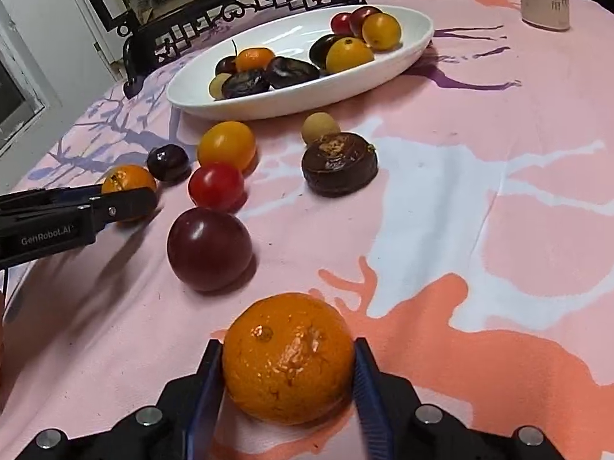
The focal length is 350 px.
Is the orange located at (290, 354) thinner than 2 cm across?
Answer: no
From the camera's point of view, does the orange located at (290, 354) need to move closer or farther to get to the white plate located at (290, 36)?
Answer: farther
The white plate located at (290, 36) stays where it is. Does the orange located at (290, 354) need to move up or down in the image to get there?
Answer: up
